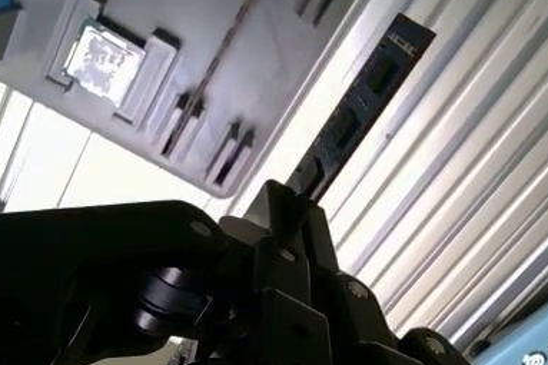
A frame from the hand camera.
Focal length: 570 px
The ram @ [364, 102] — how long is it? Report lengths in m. about 0.051 metres
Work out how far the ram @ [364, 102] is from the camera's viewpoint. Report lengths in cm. about 14.0 centimetres
